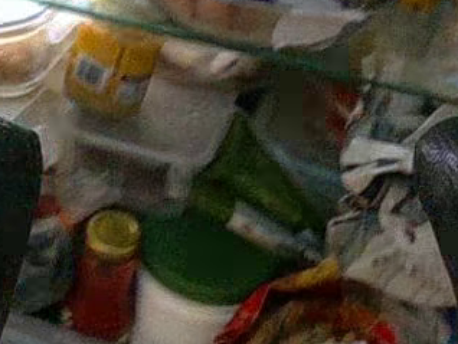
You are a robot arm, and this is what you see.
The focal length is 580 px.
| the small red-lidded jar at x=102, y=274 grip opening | 43 mm |
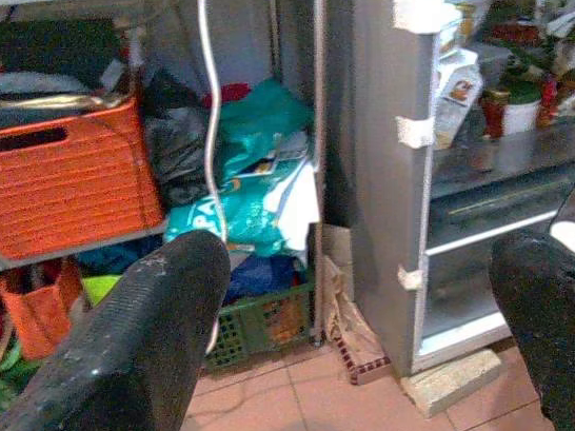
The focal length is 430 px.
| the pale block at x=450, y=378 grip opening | 77 mm |
